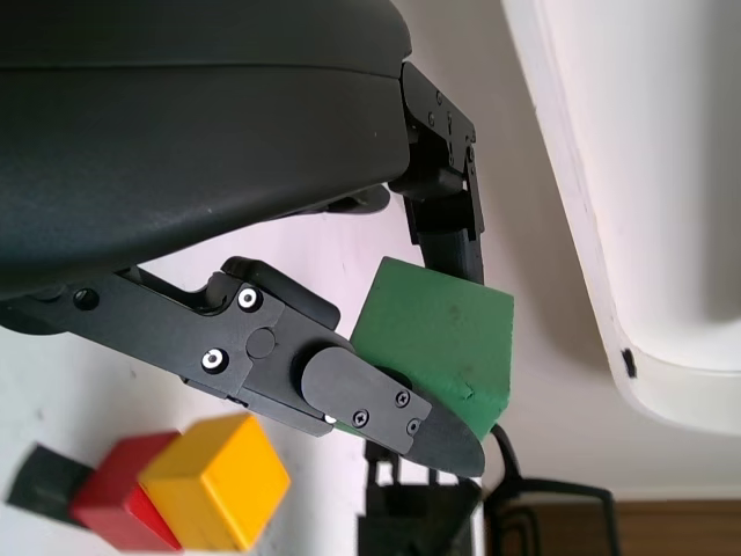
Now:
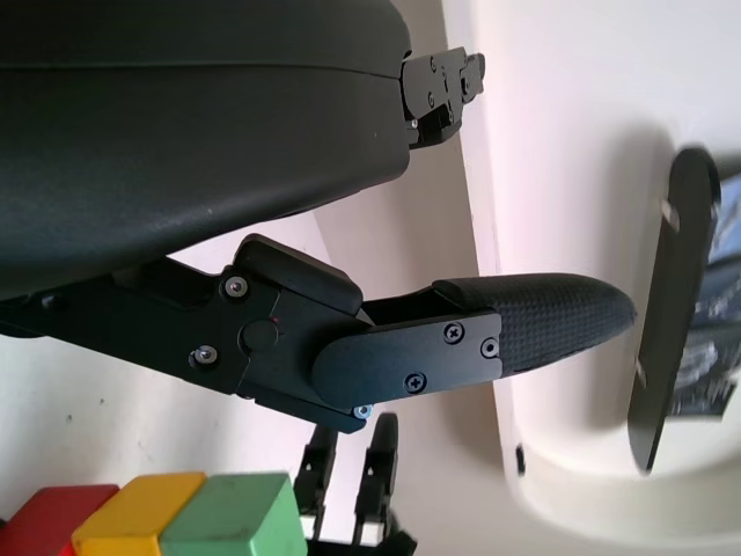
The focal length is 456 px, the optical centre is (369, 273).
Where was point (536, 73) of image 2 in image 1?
out of view
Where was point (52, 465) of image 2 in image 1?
[126, 417]
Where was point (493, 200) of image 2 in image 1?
[553, 78]
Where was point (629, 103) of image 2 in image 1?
out of view
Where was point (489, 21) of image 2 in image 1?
out of view
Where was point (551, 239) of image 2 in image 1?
[632, 110]
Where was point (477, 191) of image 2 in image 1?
[530, 71]
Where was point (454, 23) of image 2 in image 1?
out of view
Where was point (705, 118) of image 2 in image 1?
out of view
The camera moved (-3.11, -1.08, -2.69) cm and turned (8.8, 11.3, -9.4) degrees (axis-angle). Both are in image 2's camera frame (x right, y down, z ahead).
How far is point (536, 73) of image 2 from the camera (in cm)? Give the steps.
Match in image 1: out of view, so can't triangulate
Estimated depth ≈ 43.0 cm
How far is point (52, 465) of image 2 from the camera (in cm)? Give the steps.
Match in image 1: (126, 417)
Lens distortion: small
Without the rotation = (126, 417) rotated by (-8.8, -11.3, 9.4) degrees = (-59, 467)
Parallax in x = -59 - 52 = -111 px
Pixels from centre = -59 - 369 = -428 px
Depth = (focal length · move right - pixels from centre · move ahead) / parallax = (456 · (-3.11) - (-428) · (-2.69)) / (-111) = (-1418.16 - 1151.32) / (-111) = -2569.48 / (-111) = 23.1 cm
